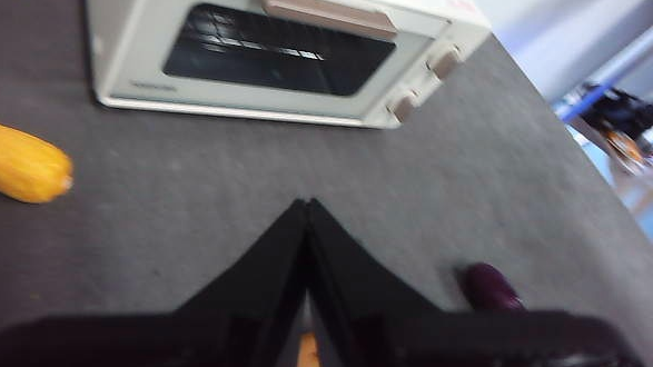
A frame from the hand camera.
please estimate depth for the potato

0.39 m

